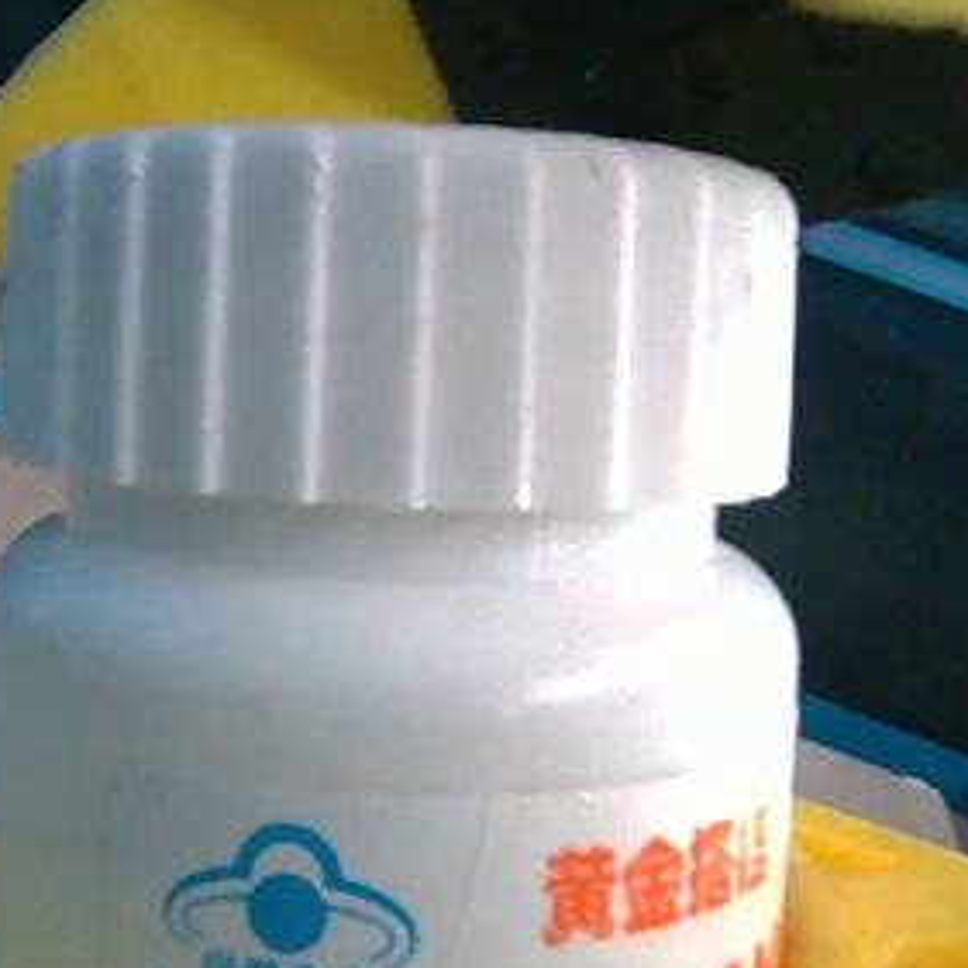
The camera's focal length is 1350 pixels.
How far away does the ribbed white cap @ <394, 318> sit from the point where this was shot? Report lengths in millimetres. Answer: 53
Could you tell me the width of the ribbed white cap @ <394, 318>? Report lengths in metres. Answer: 0.015
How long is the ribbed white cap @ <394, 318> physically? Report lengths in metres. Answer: 0.037
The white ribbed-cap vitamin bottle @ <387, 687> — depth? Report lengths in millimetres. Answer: 53
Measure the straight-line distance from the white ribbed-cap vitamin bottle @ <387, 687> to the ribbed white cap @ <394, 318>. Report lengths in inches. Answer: 0.6
